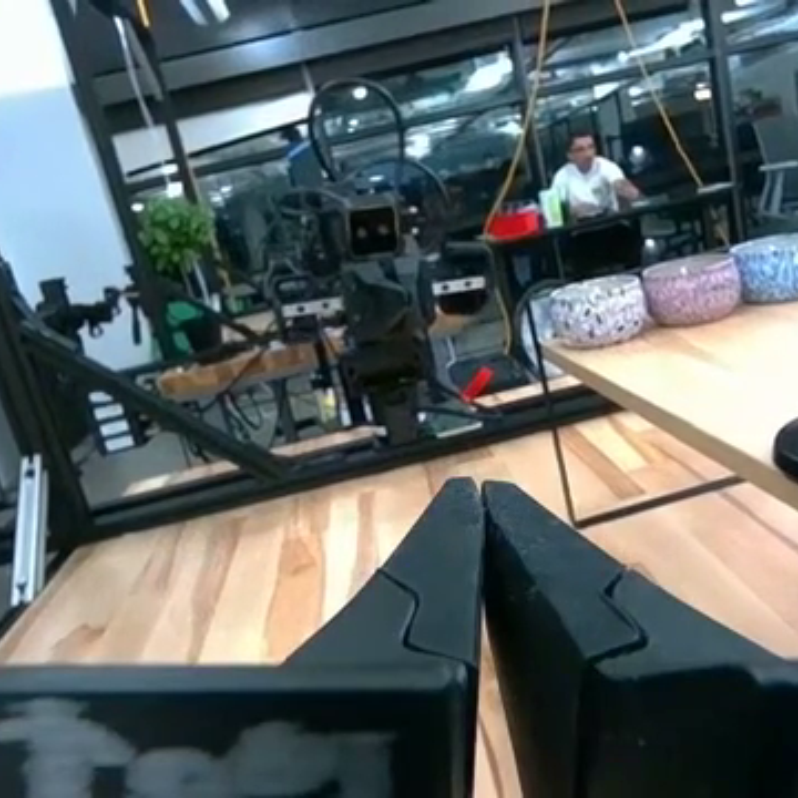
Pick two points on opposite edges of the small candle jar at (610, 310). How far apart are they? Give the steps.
Physical span ≈ 5.9 cm
Edges: (554, 319), (643, 305)
Span in the image = sqrt((643 - 554)^2 + (319 - 305)^2) = 90 px
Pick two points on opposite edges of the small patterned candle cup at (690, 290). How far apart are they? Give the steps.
Physical span ≈ 6.2 cm
Edges: (648, 300), (739, 280)
Span in the image = sqrt((739 - 648)^2 + (300 - 280)^2) = 93 px
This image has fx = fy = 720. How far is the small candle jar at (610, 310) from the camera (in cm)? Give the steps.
Distance from the camera = focal length * physical span / span in the image = 720 * 5.9 / 90 = 47.2 cm
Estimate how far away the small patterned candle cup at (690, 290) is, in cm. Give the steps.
Distance from the camera = focal length * physical span / span in the image = 720 * 6.2 / 93 = 48.0 cm
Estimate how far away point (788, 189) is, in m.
4.359
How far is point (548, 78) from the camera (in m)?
3.917
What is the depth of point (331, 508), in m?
0.709
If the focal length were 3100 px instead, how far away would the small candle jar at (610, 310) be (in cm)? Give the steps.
Distance from the camera = focal length * physical span / span in the image = 3100 * 5.9 / 90 = 203.2 cm
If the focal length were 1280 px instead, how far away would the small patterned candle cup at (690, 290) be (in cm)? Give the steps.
Distance from the camera = focal length * physical span / span in the image = 1280 * 6.2 / 93 = 85.3 cm
